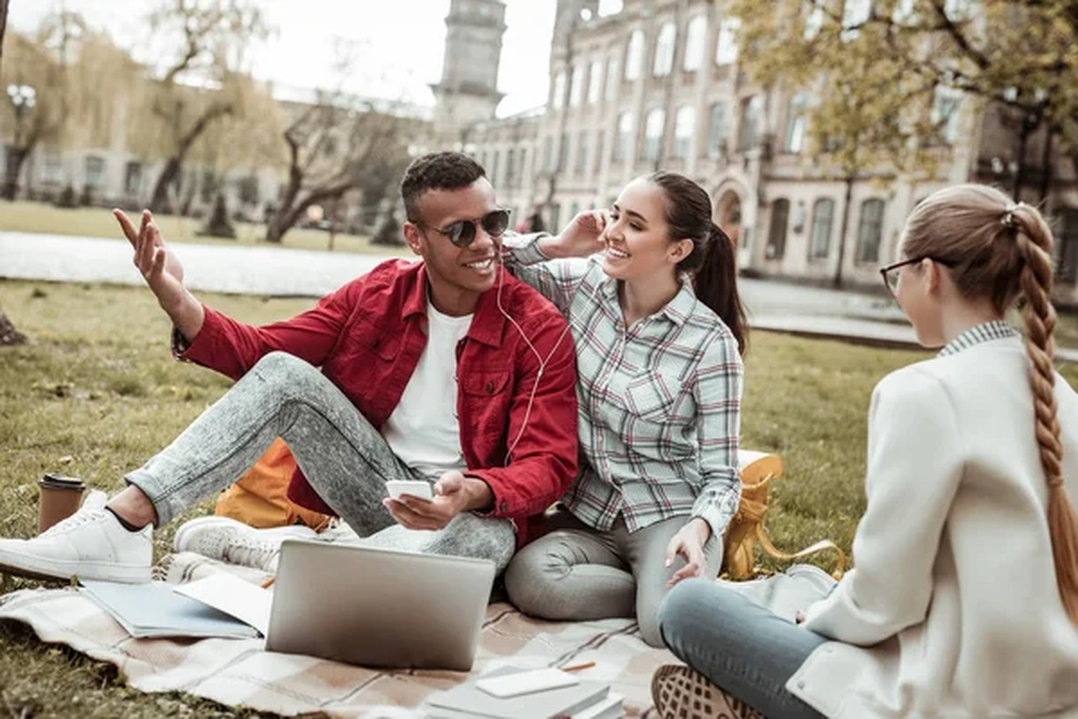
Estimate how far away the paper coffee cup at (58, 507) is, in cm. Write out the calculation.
Opposite edges: (45, 474), (45, 531)
True span ≈ 18.8 cm
Span in the image = 531 − 474 = 57 px
Focal length ≈ 1160 px
Depth = focal length × true span ÷ span in the image = 1160 × 18.8 ÷ 57 = 382.6 cm
